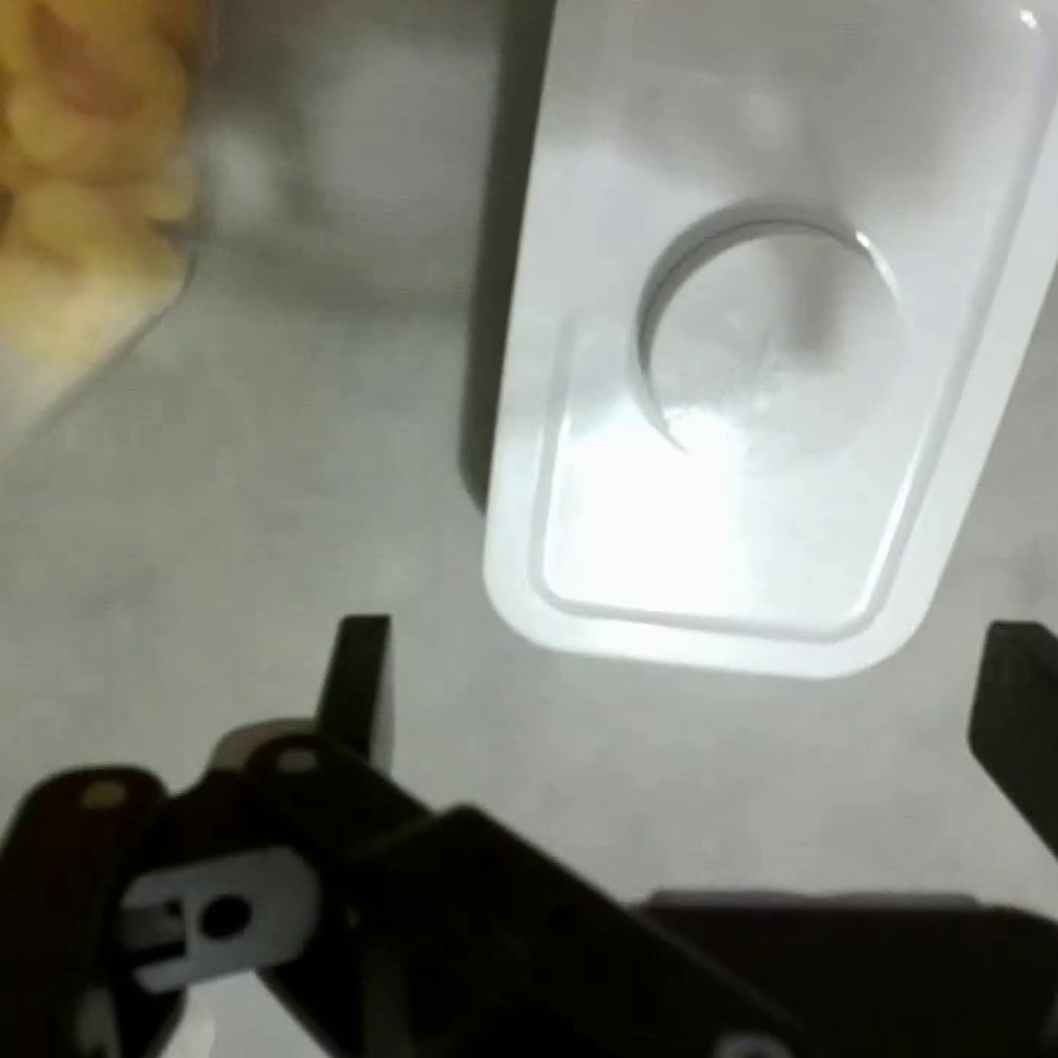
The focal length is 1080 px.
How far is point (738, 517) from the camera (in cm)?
28.2
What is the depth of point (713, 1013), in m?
0.07
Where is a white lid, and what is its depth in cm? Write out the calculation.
Pixel: (807, 171)
Endpoints: (516, 283), (1025, 348)
Size in pixels = sqrt((1025 - 516)^2 + (348 - 283)^2) = 513 px
Actual size: about 12.3 cm
Distance from the camera = focal length * actual size / size in pixels = 1080 * 12.3 / 513 = 25.9 cm
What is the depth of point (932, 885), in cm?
34.0
